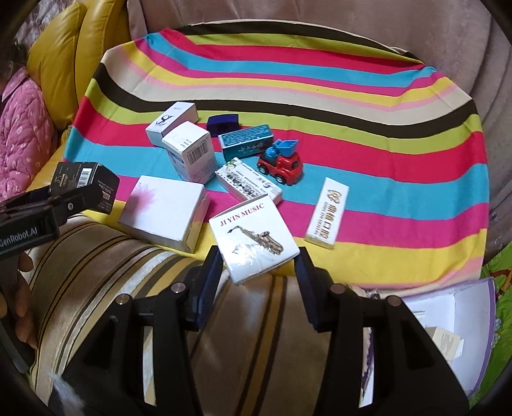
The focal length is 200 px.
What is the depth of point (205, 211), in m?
0.209
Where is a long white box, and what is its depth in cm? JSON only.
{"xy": [327, 213], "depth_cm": 19.7}
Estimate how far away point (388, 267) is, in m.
0.176
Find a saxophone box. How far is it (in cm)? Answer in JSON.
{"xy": [254, 235], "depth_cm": 10.5}
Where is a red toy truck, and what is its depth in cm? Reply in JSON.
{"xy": [282, 163], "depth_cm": 22.0}
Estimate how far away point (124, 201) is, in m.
0.228
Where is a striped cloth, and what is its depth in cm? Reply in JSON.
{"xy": [400, 154], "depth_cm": 27.0}
